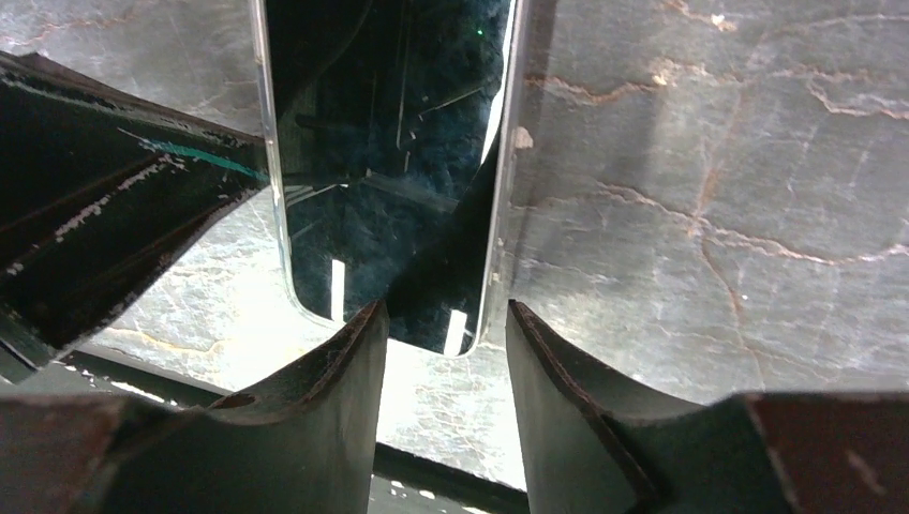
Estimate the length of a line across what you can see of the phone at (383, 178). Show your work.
True size ≈ 7.3 cm
Opposite edges: (271, 178), (500, 178)
Size in pixels = 500 - 271 = 229 px
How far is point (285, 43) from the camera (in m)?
0.123
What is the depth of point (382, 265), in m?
0.154
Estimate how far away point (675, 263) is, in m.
0.139
